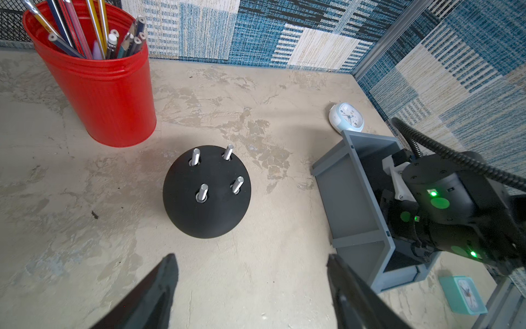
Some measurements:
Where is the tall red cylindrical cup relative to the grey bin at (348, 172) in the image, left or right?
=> left
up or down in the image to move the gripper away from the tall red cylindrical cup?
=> down
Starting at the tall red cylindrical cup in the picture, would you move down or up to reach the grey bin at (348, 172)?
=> down
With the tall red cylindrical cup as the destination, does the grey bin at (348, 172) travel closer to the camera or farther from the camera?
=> closer
